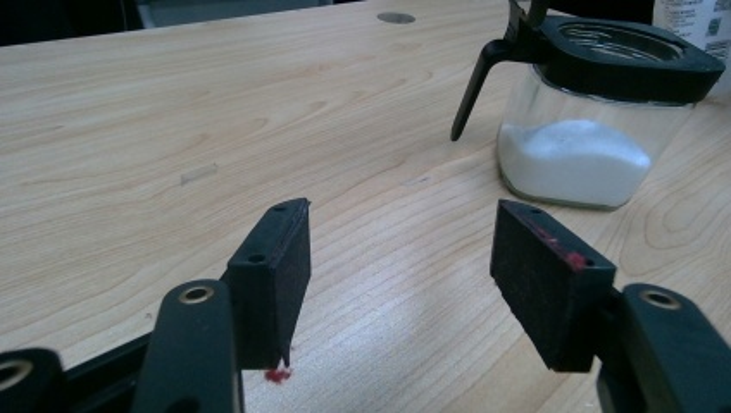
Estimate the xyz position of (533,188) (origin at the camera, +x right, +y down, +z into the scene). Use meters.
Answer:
(0.093, -0.010, 0.207)

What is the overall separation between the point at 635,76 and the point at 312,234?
160 millimetres

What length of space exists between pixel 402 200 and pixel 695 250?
0.153m

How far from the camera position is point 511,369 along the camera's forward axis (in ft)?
0.458

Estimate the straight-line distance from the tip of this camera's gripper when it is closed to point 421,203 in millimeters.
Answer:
97

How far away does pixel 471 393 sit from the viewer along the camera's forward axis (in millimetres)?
132

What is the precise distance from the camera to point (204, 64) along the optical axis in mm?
332

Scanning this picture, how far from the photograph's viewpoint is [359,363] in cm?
13.8

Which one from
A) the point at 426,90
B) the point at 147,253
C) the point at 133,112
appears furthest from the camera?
the point at 426,90

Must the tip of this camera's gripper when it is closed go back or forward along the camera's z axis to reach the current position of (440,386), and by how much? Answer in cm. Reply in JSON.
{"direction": "forward", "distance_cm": 2.0}

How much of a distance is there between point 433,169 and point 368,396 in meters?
0.143

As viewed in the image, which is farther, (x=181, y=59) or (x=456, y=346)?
(x=181, y=59)

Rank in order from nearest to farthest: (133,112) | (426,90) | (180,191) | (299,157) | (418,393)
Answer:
(418,393), (180,191), (299,157), (133,112), (426,90)

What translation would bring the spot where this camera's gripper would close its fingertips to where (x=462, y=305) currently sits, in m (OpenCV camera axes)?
(0.032, 0.035, 0.046)

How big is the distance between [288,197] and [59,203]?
11.6cm

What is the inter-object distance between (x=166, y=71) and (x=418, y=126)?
22.0 cm

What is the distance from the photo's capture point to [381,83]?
32.4cm

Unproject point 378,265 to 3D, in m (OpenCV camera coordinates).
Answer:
(0.006, 0.027, 0.173)

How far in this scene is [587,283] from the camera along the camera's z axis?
0.068 m

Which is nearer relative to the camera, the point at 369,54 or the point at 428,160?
the point at 428,160

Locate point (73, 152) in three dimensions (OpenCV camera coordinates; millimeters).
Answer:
(-177, -33, 224)

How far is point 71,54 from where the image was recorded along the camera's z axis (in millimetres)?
330

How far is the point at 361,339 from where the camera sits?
0.475ft

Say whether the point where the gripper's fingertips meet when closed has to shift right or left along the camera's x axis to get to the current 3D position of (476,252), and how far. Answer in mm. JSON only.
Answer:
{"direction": "right", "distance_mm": 45}

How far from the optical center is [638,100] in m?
0.165

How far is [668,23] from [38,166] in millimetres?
463
